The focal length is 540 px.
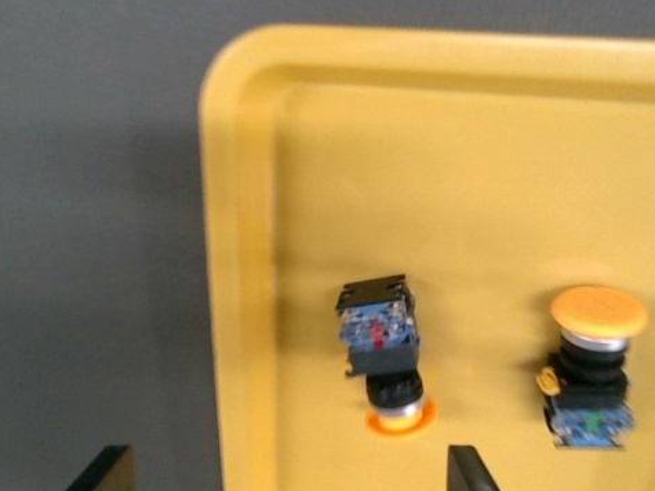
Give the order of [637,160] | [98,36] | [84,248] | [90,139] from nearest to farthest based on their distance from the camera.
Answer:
[637,160], [98,36], [90,139], [84,248]

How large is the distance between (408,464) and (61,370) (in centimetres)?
22.9

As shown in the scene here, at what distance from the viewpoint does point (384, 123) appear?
24.6 cm

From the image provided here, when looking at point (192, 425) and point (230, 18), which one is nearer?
point (230, 18)

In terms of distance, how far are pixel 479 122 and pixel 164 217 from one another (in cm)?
16.5

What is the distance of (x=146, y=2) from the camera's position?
247mm

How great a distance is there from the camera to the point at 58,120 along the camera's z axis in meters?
0.275

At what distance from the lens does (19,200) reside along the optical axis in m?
0.296

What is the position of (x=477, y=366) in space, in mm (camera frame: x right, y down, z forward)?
(80, 65, 284)

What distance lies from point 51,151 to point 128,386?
0.493 ft

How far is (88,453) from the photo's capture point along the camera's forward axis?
36.0cm

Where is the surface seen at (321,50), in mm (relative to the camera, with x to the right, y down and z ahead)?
(-2, -76, 213)

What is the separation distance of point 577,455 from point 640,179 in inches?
6.17

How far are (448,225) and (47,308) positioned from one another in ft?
0.796

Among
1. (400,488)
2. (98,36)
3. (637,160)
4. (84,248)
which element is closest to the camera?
(637,160)

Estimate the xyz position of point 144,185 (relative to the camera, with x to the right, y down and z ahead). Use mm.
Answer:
(-96, -31, 280)

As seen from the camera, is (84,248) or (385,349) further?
(84,248)

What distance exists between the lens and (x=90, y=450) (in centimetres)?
35.9

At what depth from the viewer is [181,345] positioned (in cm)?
31.3

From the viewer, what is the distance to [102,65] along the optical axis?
261mm

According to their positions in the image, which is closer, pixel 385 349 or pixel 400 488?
pixel 385 349

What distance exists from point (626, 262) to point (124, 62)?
256mm

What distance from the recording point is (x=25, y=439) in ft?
1.202
